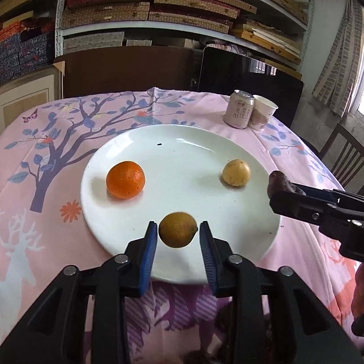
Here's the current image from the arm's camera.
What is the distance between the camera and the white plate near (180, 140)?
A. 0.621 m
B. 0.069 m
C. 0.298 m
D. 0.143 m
C. 0.298 m
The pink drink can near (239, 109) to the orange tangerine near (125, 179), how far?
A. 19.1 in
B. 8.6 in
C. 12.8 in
C. 12.8 in
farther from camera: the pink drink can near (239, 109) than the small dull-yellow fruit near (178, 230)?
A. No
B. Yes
B. Yes
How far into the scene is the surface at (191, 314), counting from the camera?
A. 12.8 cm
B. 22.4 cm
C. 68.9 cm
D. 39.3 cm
A. 12.8 cm
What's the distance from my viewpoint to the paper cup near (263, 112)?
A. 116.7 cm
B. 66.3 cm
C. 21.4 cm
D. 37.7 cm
D. 37.7 cm
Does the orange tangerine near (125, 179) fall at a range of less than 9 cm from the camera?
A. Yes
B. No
B. No
